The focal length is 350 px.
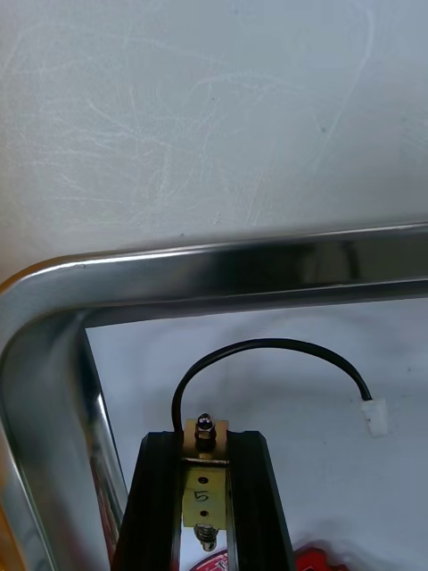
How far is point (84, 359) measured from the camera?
4.38 inches

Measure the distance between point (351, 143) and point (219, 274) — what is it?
0.178ft

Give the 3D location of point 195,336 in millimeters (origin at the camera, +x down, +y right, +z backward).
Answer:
(19, -3, -112)

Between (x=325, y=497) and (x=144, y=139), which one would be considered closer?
(x=144, y=139)

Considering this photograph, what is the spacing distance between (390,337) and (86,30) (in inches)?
4.84

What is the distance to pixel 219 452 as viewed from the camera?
3.76 inches

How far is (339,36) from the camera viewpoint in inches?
3.45

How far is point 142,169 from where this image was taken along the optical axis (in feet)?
0.325

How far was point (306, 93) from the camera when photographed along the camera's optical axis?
0.091 m

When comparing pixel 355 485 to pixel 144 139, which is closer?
pixel 144 139

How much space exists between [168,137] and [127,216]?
25 millimetres

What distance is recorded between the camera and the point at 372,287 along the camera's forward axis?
0.103 m

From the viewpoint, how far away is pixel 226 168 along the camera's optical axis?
98 millimetres

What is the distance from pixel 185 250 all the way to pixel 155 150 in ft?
0.125

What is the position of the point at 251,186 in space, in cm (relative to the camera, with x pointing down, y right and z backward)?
(-2.6, 1.3, -9.9)

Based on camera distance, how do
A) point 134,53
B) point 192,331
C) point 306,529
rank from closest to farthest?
point 134,53 < point 192,331 < point 306,529

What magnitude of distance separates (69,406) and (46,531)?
0.117 feet

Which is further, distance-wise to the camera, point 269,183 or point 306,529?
point 306,529

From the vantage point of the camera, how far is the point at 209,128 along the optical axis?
0.095 metres

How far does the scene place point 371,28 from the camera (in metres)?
0.087

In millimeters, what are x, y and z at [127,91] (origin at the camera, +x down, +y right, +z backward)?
(-50, -21, -94)

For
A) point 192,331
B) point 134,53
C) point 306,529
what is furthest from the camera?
point 306,529

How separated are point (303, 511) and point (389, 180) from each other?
0.120m
